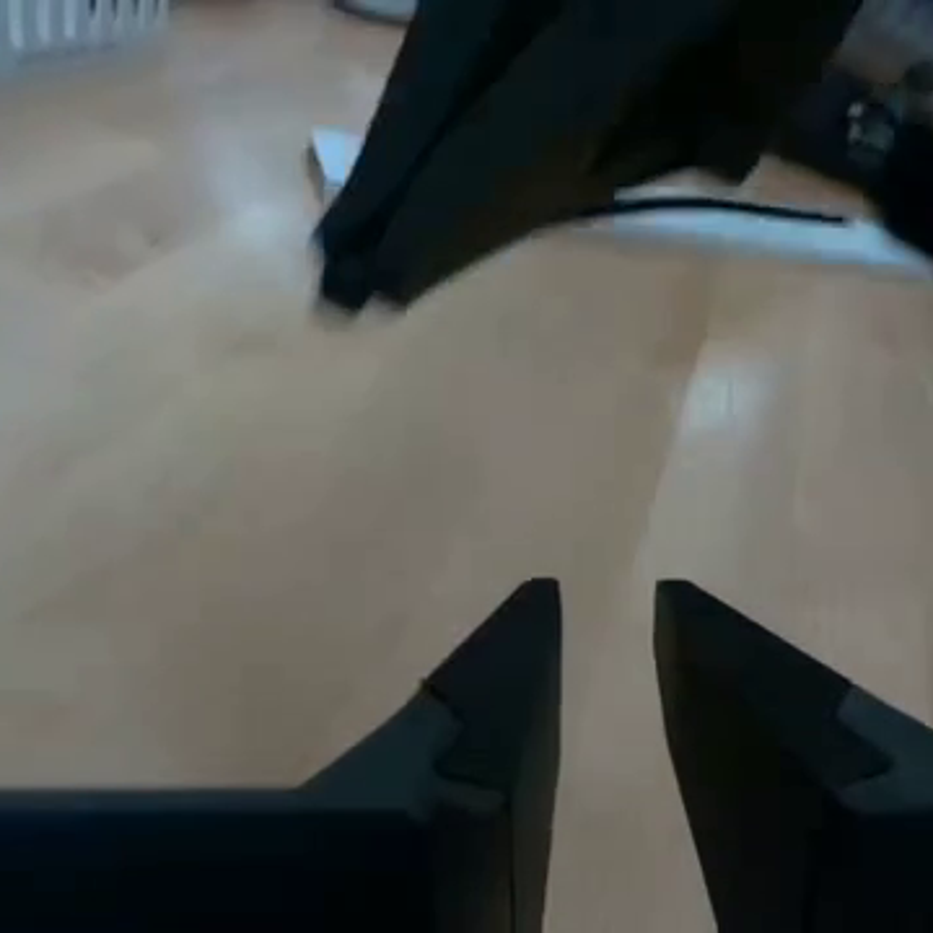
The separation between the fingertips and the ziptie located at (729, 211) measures 38.2 cm.
